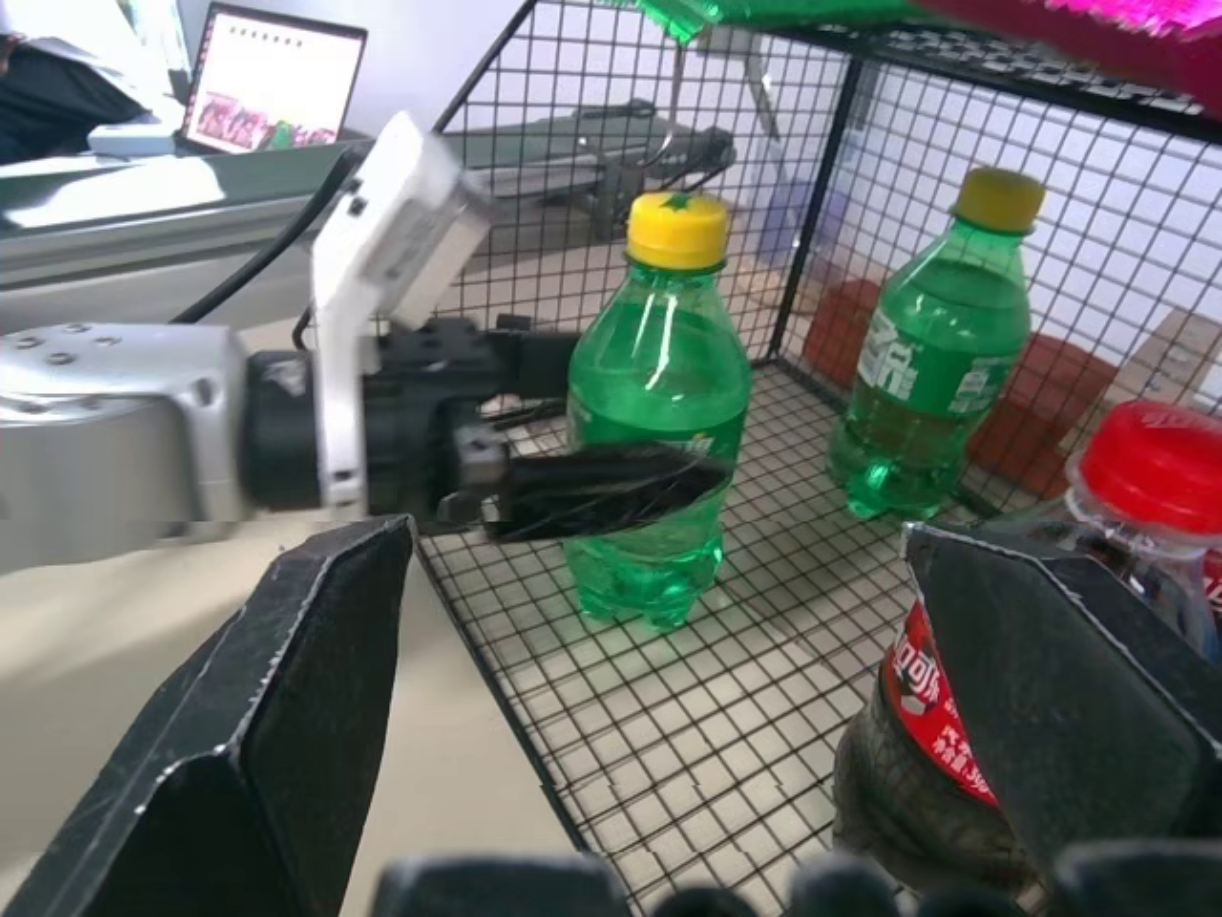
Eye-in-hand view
Measure longest side of the bright-green soda bottle @ <948, 333>.

About 6.3 inches.

Measure the width of the bright-green soda bottle @ <948, 333> from the image.

About 2.3 inches.

If you measured from the camera, would the bright-green soda bottle @ <948, 333> or the laptop be closer?

The bright-green soda bottle.

